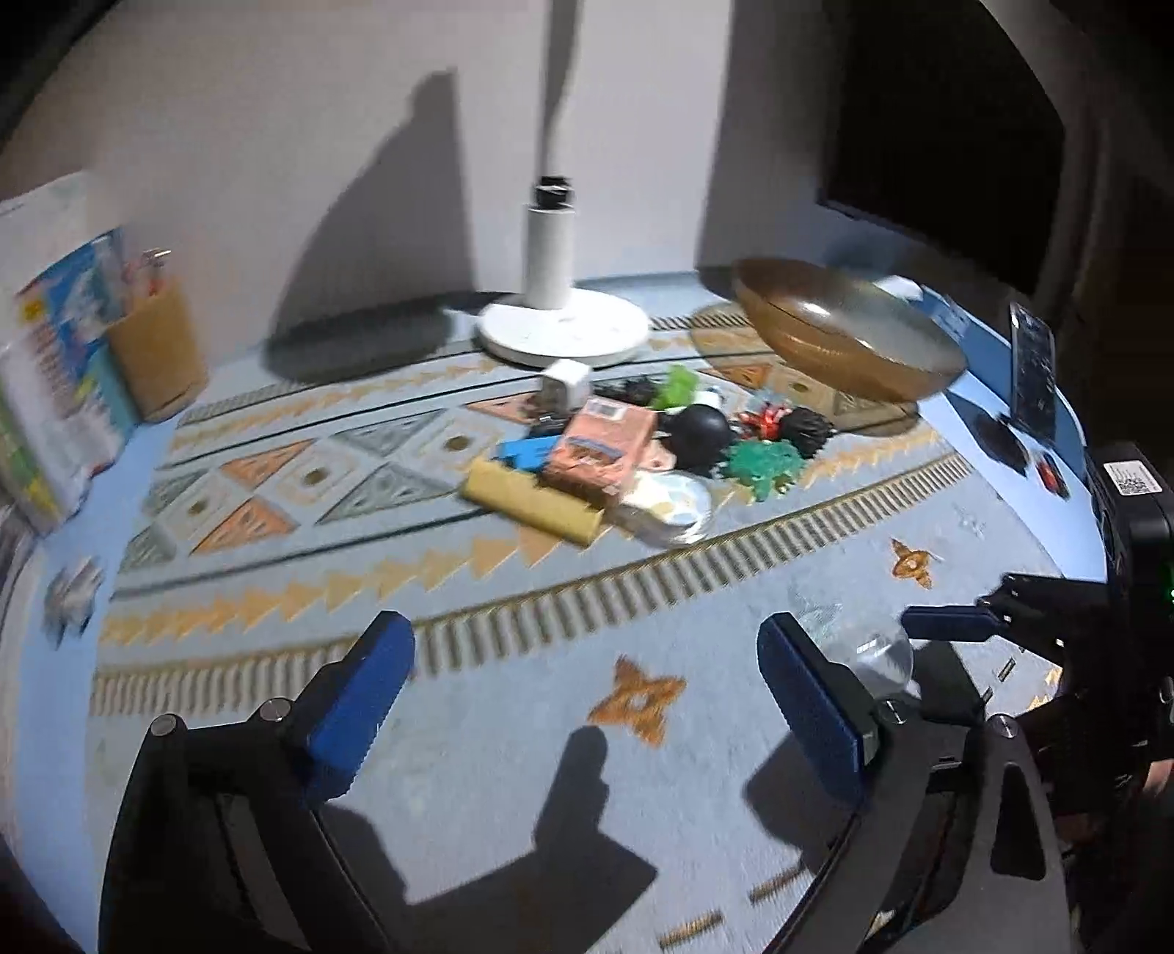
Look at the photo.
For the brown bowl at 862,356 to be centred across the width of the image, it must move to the left.
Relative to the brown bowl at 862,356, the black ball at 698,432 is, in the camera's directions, 14.2 centimetres to the left, 6.7 centimetres down and 1.9 centimetres back.
